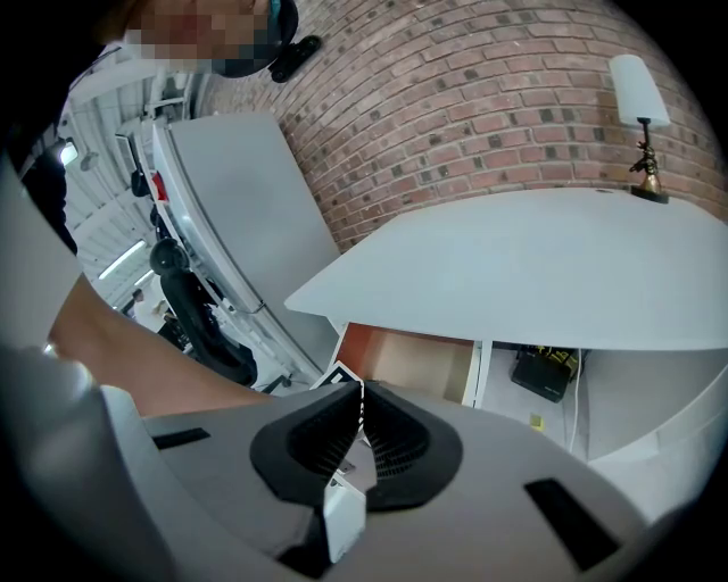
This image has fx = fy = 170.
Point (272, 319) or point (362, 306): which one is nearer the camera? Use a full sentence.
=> In the comparison between point (272, 319) and point (362, 306), the closer to the camera is point (362, 306).
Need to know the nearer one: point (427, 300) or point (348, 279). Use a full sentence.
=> Of the two, point (427, 300) and point (348, 279), the one nearest the camera is point (427, 300).
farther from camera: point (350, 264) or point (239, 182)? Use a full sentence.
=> From the camera's viewpoint, the farther of point (350, 264) and point (239, 182) is point (239, 182).
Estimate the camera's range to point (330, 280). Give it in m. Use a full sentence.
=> Seen from the camera, point (330, 280) lies at a depth of 0.346 m.
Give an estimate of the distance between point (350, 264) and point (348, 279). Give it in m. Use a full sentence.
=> Point (350, 264) and point (348, 279) are 0.072 m apart.
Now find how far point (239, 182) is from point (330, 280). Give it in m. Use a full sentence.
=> Measured in 3D, the distance from point (330, 280) to point (239, 182) is 0.588 m.
